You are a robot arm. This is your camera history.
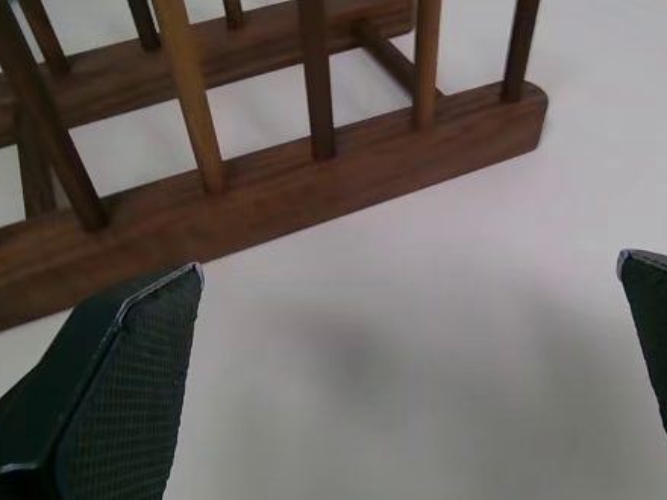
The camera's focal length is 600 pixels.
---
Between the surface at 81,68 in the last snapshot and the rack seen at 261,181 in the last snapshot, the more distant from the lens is the surface at 81,68 in the last snapshot.
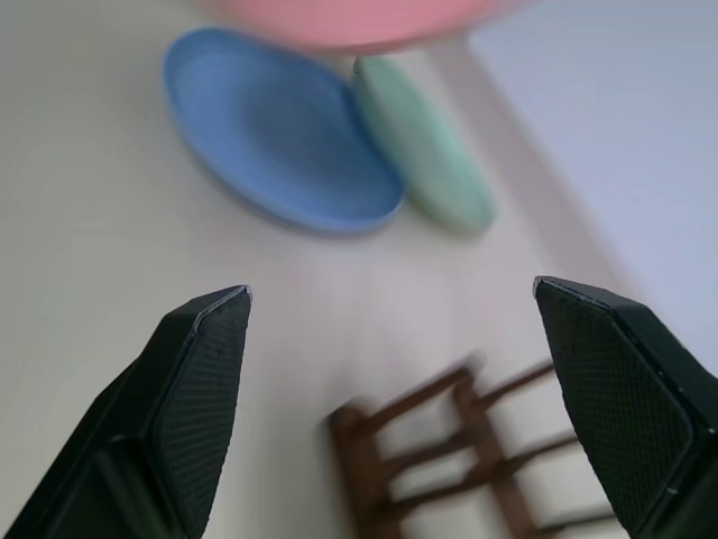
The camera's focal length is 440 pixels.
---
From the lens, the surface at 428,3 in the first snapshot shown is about 176 mm away.
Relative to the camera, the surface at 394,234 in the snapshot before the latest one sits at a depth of 209 mm.
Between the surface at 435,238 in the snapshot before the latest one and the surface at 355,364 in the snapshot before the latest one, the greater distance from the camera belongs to the surface at 435,238 in the snapshot before the latest one.
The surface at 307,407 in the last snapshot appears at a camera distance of 229 mm.
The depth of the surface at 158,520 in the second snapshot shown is 62 mm.
